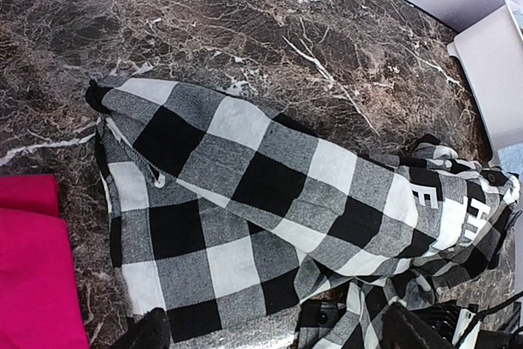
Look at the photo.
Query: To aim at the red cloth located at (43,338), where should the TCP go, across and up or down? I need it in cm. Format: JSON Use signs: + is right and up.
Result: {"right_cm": -15.7, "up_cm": -7.6}
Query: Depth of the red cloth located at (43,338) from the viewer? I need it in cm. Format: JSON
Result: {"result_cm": 13.7}
